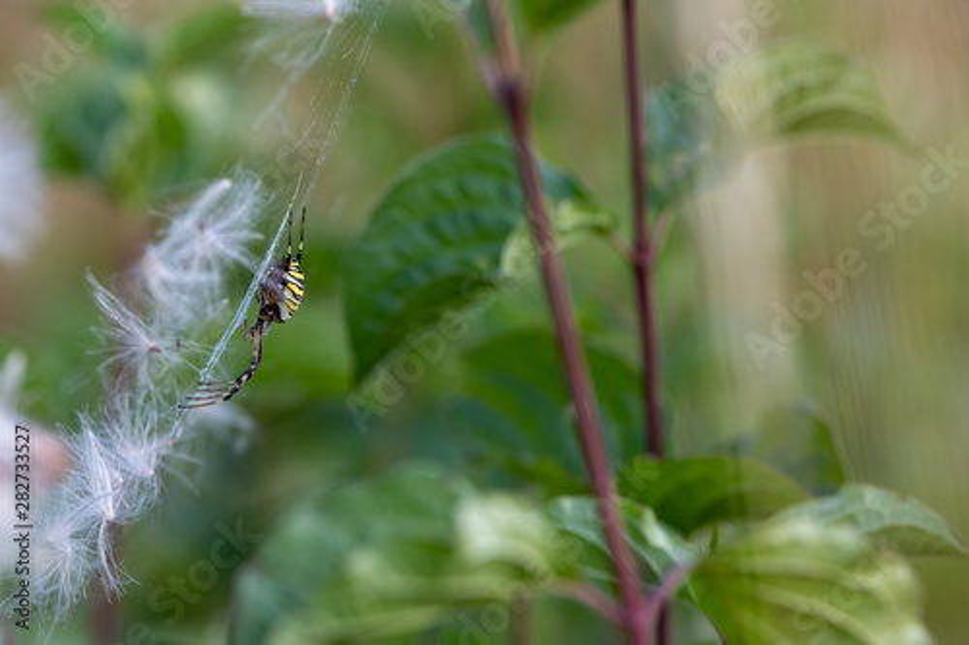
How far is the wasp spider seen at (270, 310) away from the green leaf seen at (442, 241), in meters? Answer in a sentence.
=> The straight-line distance between the wasp spider seen at (270, 310) and the green leaf seen at (442, 241) is 0.058 m.
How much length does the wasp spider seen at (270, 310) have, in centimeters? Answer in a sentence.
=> The real-world length of the wasp spider seen at (270, 310) comes to approximately 3.9 cm.
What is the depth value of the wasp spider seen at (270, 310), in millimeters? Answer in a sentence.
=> Along the camera's viewing axis, the wasp spider seen at (270, 310) is 336 mm out.
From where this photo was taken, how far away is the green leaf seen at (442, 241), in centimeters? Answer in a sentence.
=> The distance between the lens and the green leaf seen at (442, 241) is 38.4 cm.
